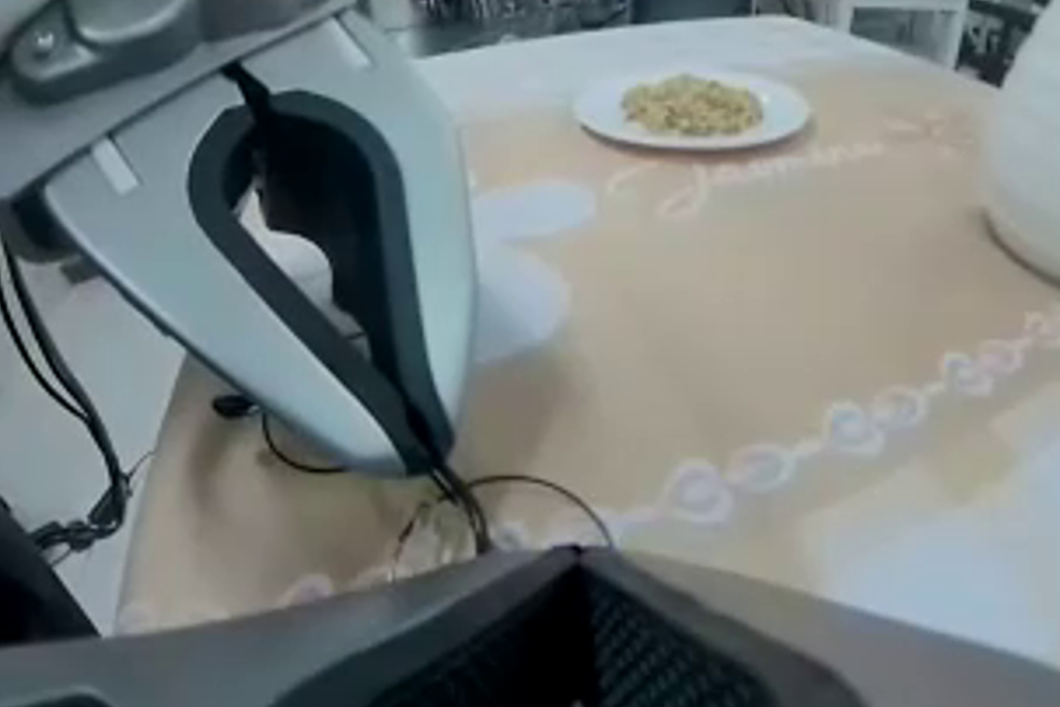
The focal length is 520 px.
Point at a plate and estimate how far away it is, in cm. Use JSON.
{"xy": [599, 113], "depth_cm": 33.2}
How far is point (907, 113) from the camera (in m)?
0.337
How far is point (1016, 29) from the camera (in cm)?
214.1
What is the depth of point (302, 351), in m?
0.103
